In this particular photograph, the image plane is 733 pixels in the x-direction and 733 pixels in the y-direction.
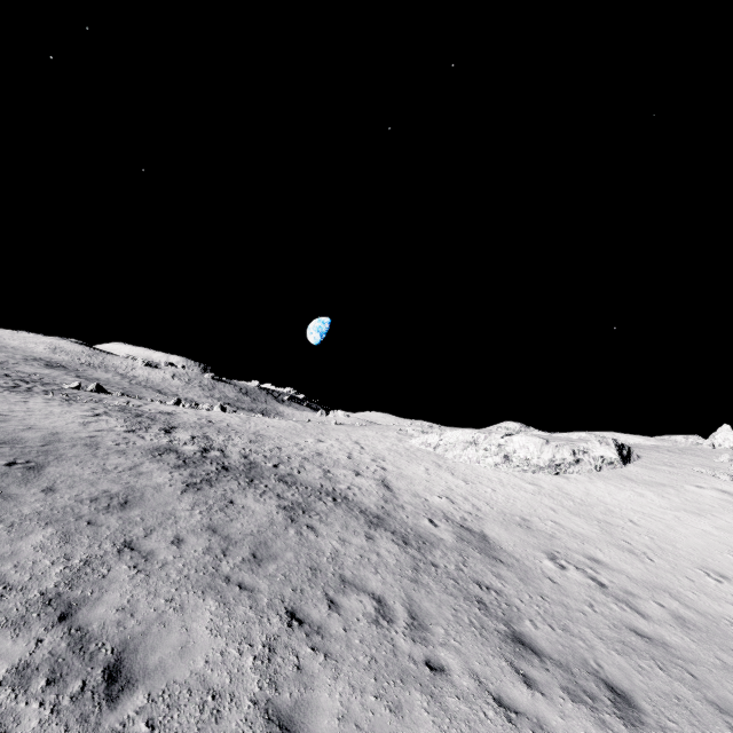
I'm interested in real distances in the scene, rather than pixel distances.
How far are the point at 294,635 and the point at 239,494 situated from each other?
7157 millimetres

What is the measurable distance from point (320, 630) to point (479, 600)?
4.75 meters

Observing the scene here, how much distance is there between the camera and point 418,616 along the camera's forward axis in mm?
8445

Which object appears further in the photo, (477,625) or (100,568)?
(477,625)

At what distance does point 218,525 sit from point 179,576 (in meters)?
2.76

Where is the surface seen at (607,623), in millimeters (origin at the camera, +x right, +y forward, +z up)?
(6522, 9914, -6955)

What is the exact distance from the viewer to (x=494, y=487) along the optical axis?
21.4m

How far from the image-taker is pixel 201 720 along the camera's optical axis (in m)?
4.93

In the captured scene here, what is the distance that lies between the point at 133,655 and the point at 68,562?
2.83m

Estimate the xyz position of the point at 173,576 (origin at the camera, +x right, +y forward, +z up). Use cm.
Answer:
(-400, 759, -435)

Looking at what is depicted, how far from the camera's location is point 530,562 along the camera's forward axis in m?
12.7

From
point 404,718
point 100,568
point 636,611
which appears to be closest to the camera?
point 404,718

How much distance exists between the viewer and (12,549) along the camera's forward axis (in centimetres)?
713

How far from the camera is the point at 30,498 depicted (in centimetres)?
916

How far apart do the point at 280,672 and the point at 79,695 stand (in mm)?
2717

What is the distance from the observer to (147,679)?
528 cm

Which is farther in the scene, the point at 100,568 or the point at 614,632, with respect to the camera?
the point at 614,632

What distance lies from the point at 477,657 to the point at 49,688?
7195mm

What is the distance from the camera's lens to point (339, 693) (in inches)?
232

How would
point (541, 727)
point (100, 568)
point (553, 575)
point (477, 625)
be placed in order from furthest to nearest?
point (553, 575), point (477, 625), point (100, 568), point (541, 727)

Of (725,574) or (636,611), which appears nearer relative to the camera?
(636,611)

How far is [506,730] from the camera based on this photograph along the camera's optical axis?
6016 mm

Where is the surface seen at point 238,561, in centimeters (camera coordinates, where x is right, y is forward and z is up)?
(-307, 880, -469)
